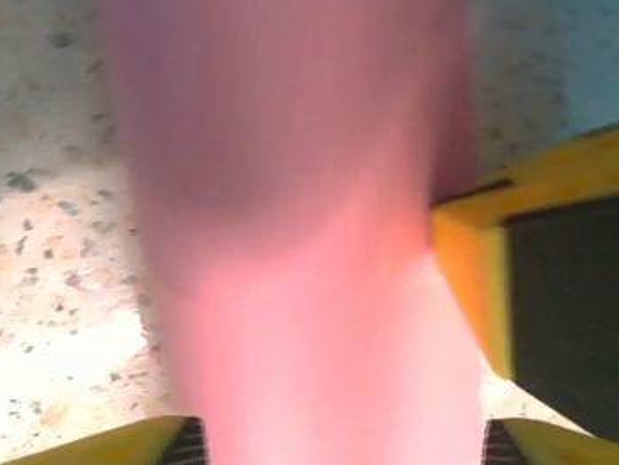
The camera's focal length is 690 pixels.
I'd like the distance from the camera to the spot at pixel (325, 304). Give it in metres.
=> Along the camera's viewing axis, the spot at pixel (325, 304) is 0.157 m out.
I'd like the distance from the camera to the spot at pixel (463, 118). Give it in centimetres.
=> The z-distance from the camera to the spot at pixel (463, 118) is 15.8 cm.
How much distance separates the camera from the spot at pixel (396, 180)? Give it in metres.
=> The range from the camera to the spot at pixel (396, 180) is 0.155 m.
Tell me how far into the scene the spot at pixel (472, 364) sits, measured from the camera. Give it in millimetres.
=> The z-distance from the camera to the spot at pixel (472, 364) is 188 mm.
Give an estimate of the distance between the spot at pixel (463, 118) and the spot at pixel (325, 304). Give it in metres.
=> Going straight from the spot at pixel (463, 118) to the spot at pixel (325, 304) covers 0.053 m.
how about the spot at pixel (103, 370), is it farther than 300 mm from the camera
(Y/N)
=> N
